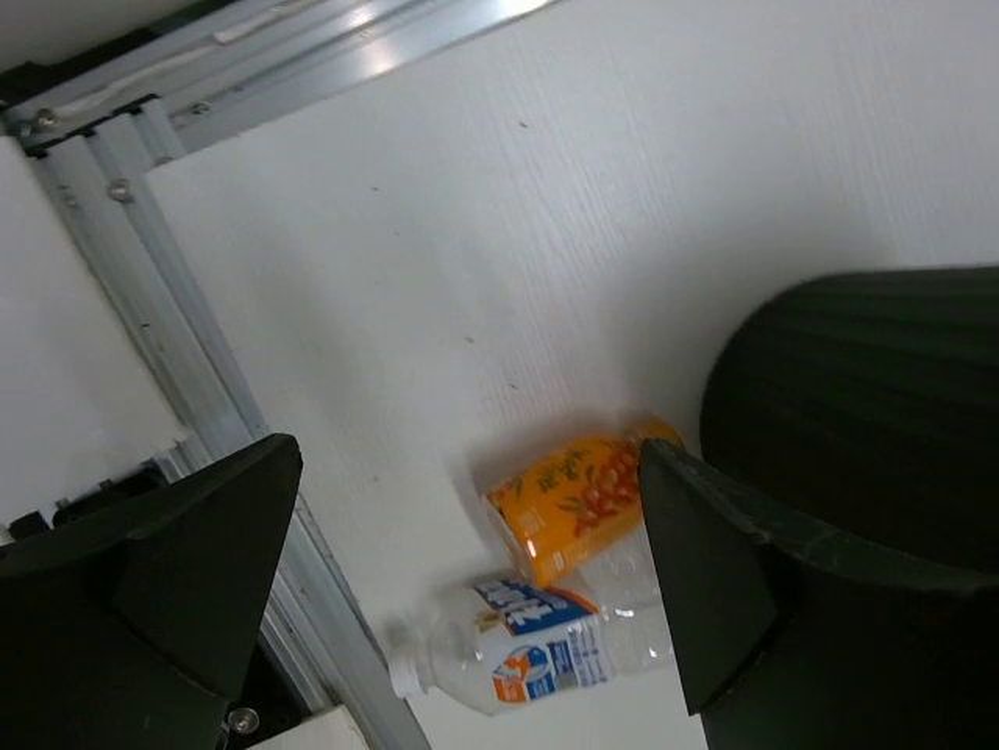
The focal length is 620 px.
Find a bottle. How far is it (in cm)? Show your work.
Pixel: (511, 644)
Edge pixels: (508, 579), (542, 697)
Size in pixels = √((542 - 508)² + (697 - 579)²) = 123 px
True size ≈ 7.0 cm
Distance = focal length × true size / size in pixels = 620 × 7.0 / 123 = 35.3 cm
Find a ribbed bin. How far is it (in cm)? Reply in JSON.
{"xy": [851, 399], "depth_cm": 25.2}
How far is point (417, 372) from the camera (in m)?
0.373
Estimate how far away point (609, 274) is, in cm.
36.9
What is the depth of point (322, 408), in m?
0.372
